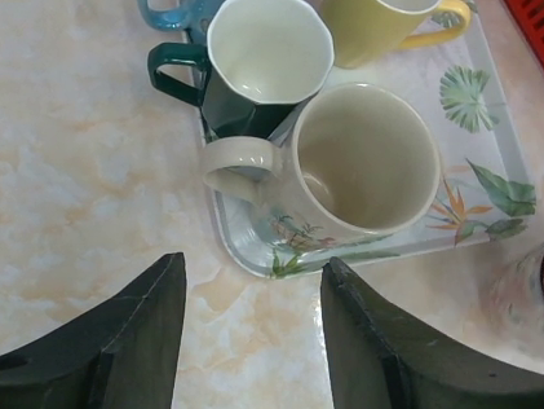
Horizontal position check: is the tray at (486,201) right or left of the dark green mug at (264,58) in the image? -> Right.
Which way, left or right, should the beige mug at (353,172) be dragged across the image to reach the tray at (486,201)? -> Right.
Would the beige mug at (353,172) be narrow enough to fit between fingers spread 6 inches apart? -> Yes.
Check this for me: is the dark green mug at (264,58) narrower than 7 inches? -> Yes.
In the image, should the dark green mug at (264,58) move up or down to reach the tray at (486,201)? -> Down.
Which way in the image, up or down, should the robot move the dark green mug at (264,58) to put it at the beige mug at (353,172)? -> Down.
